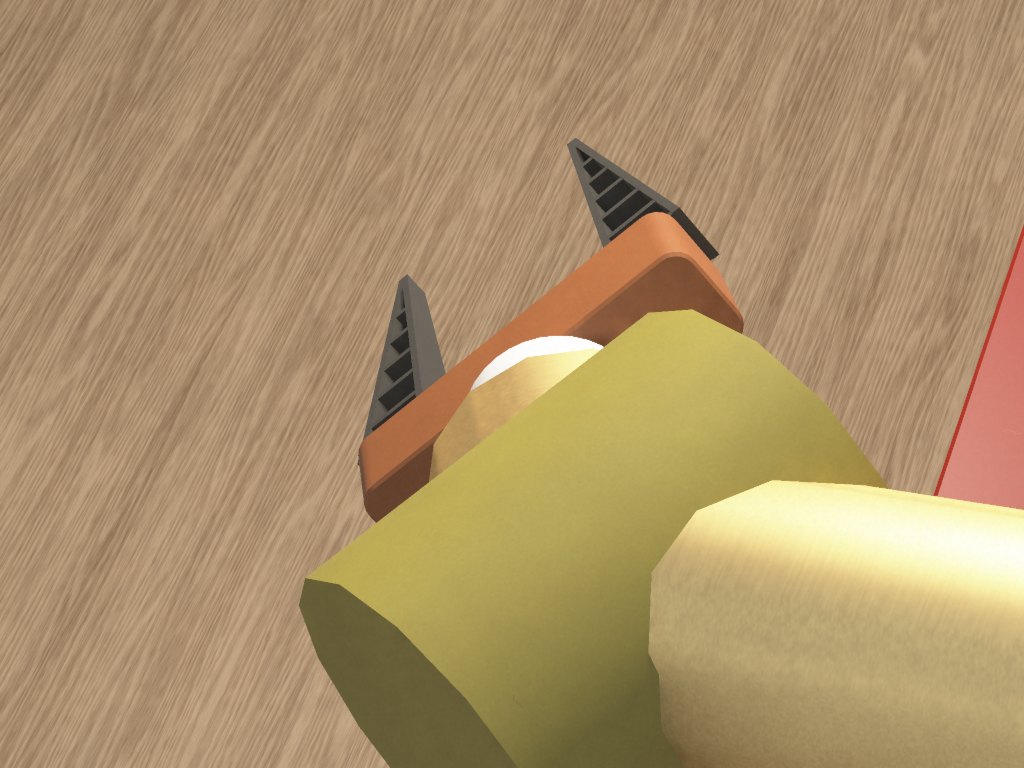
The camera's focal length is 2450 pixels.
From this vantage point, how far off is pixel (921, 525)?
54.0 cm
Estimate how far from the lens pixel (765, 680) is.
53.6 cm
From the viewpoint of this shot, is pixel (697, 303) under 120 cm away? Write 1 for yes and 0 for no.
1
